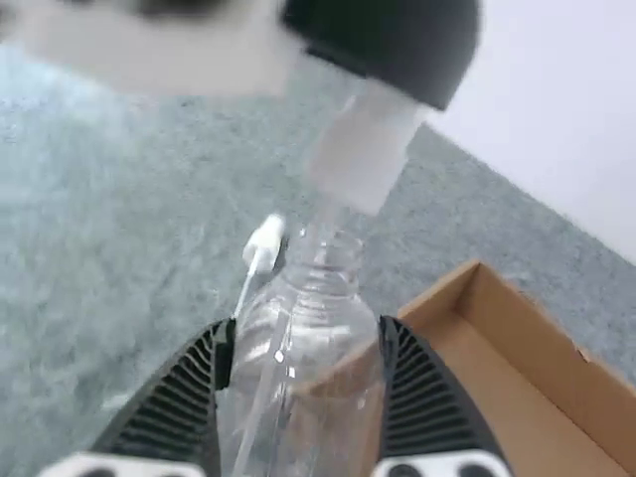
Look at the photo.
Give the depth of the surface at (54, 255) relative to the camera.
1. 0.535 m
2. 0.300 m
Answer: 2.
Give the depth of the surface at (126, 194) relative to the camera.
1. 0.350 m
2. 0.549 m
Answer: 1.
Give the depth of the surface at (75, 321) relative to the camera.
1. 0.273 m
2. 0.431 m
Answer: 1.
Give the depth of the surface at (224, 373) relative to the camera.
1. 0.055 m
2. 0.113 m
Answer: 2.
Give the depth of the surface at (161, 101) relative to the camera.
1. 0.217 m
2. 0.443 m
3. 0.901 m
Answer: 2.
Give the depth of the surface at (588, 382) relative to the camera.
1. 0.146 m
2. 0.039 m
3. 0.282 m
4. 0.076 m
Answer: 3.
For this image, determine the depth of the surface at (589, 389).
1. 0.193 m
2. 0.132 m
3. 0.415 m
4. 0.283 m
Answer: 4.
